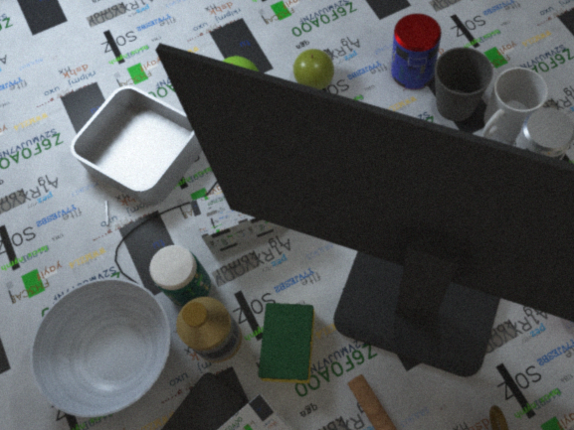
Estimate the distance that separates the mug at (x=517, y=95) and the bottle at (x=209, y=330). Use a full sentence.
The real-world distance between the mug at (x=517, y=95) and the bottle at (x=209, y=330) is approximately 61.9 cm.
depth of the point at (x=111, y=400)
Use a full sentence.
Along the camera's viewing axis, the point at (x=111, y=400) is 89.4 cm out.
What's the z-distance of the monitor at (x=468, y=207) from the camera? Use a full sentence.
The distance from the camera to the monitor at (x=468, y=207) is 58.5 cm.
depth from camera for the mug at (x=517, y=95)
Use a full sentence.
The depth of the mug at (x=517, y=95) is 101.9 cm.
